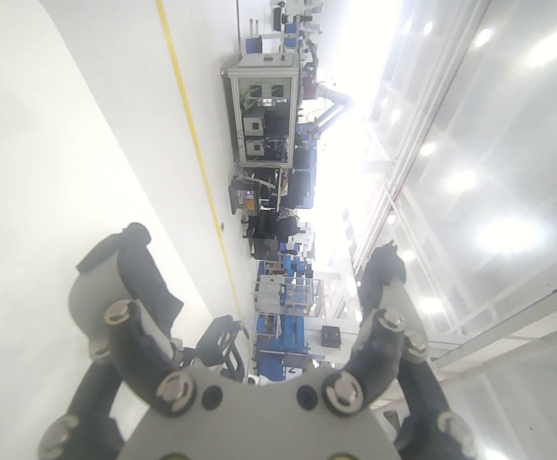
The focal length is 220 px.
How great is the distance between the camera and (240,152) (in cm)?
331.0

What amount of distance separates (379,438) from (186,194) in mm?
2069

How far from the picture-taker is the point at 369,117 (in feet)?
22.404

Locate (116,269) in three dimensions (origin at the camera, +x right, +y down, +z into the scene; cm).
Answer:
(-6.8, 1.7, 8.7)

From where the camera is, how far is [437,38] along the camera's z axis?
5081mm

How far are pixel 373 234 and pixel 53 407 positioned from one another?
7105 millimetres

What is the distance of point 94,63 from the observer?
3.291ft

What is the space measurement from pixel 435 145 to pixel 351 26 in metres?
3.640

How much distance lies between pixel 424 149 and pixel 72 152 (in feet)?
21.308

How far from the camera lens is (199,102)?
2.078 meters

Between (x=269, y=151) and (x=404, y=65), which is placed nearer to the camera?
(x=269, y=151)

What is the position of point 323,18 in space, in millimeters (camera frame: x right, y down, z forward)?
(1071, -5193, 5815)

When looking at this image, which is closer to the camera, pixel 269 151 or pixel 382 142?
pixel 269 151

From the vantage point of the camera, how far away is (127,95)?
119.6cm

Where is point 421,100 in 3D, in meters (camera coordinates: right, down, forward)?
(3.184, -2.884, 5.356)

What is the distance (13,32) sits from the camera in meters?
0.229

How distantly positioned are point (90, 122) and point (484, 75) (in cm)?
593.8

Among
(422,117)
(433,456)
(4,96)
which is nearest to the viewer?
(433,456)

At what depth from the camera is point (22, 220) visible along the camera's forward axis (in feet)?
0.734

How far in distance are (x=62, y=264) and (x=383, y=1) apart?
26.265 ft

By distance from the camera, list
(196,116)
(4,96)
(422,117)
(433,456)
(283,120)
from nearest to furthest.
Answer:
1. (433,456)
2. (4,96)
3. (196,116)
4. (283,120)
5. (422,117)

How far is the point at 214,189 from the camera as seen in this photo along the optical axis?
260.5 cm

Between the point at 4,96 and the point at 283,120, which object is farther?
the point at 283,120
